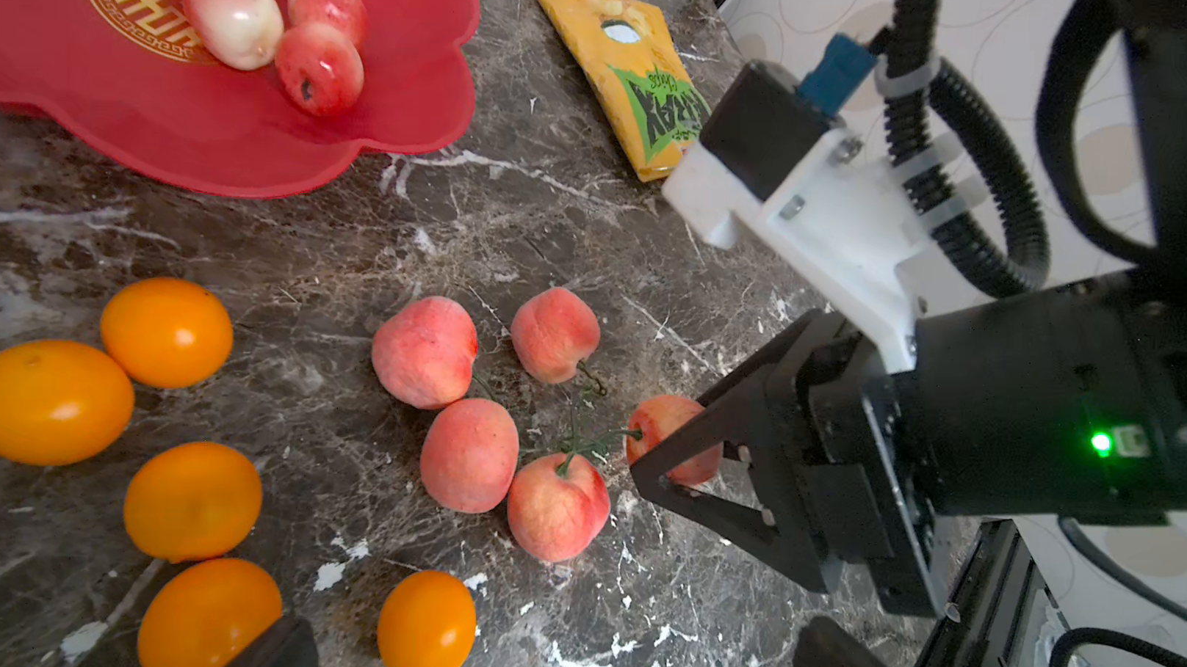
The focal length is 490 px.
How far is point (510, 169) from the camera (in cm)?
30.5
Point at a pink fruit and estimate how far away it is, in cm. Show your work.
Pixel: (474, 444)
Edges: (423, 443), (515, 466)
Size in the image = sqrt((515 - 423)**2 + (466 - 443)**2) = 95 px
Physical size ~ 3.5 cm
Depth = focal length * physical size / size in the image = 490 * 3.5 / 95 = 18.1 cm
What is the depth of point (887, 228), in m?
0.15
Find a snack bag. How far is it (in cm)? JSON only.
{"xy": [611, 28], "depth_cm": 39.8}
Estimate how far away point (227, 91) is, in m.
0.22
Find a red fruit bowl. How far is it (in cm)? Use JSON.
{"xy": [23, 15], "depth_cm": 18.1}
